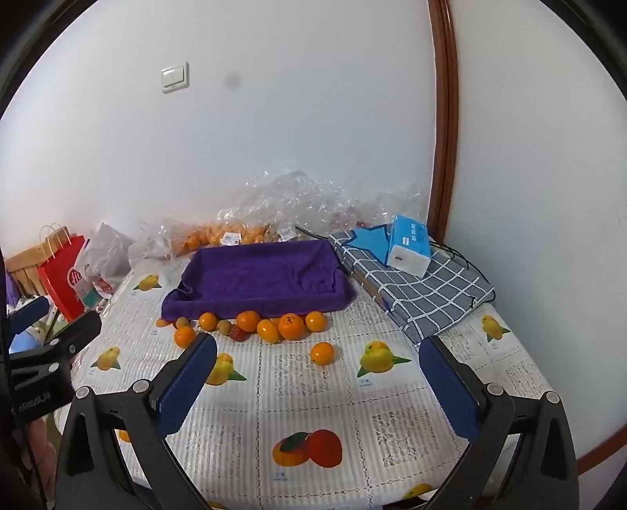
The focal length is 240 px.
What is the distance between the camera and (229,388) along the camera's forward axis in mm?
297

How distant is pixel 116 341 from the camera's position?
0.340m

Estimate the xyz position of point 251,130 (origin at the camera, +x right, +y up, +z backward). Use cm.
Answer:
(-18.4, 37.8, -57.6)

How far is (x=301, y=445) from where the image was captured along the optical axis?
9.14 inches

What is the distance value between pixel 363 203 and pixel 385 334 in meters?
0.428

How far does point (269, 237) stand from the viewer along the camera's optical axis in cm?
62.6

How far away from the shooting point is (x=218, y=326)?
14.81 inches

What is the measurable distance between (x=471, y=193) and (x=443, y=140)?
18.5cm

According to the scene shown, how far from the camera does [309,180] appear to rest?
0.669 meters

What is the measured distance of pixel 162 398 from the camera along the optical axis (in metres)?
0.061

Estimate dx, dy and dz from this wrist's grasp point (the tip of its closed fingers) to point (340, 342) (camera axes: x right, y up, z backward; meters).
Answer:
(0.035, -0.084, -0.243)

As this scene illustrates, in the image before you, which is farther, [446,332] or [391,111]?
[391,111]

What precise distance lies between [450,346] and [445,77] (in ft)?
2.406

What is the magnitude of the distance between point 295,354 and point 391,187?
58.5 centimetres

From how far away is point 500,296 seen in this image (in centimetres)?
50.6

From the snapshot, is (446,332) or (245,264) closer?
(446,332)

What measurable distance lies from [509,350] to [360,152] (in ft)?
2.052

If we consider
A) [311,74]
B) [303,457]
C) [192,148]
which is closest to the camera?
[303,457]

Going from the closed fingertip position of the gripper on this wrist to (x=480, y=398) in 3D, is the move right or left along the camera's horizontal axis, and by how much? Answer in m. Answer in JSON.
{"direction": "right", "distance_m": 0.054}

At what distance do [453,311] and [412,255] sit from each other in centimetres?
14.3

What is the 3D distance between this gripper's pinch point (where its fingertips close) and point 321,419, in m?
0.206

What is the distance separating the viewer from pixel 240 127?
567 mm

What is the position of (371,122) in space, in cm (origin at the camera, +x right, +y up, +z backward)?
(15.5, 41.7, -59.7)

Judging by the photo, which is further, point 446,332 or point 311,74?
point 311,74

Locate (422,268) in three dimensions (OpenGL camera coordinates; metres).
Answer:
(0.221, -0.004, -0.477)

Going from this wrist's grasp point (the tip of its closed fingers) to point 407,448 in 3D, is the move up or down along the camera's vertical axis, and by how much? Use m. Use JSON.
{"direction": "down", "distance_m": 0.185}

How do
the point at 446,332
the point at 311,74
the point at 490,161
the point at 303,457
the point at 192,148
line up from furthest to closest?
the point at 192,148 → the point at 311,74 → the point at 490,161 → the point at 446,332 → the point at 303,457
